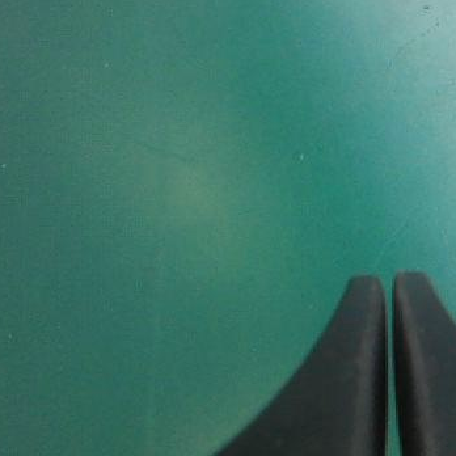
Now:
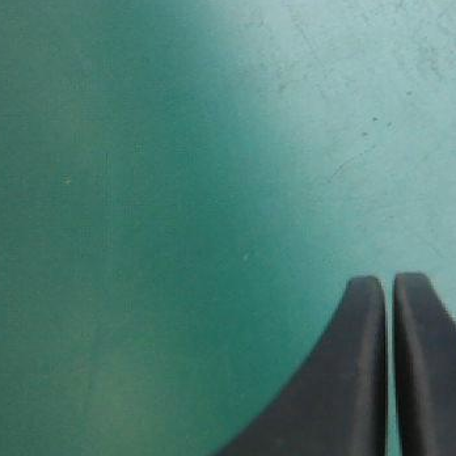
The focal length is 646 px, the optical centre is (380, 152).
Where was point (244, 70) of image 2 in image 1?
out of view
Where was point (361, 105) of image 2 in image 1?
out of view
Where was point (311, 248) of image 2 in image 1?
[370, 149]
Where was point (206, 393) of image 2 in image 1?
[269, 308]
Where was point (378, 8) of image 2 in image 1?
out of view
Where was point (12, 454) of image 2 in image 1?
[82, 362]
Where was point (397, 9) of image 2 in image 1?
out of view
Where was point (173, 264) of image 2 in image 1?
[223, 164]
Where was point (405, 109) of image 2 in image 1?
out of view
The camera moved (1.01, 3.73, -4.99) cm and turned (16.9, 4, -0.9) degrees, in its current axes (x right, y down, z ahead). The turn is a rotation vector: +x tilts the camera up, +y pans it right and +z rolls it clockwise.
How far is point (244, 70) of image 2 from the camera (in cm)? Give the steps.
Match in image 1: out of view, so can't triangulate
Depth ≈ 44.6 cm
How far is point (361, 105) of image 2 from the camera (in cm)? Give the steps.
Match in image 1: out of view, so can't triangulate
Depth ≈ 40.9 cm
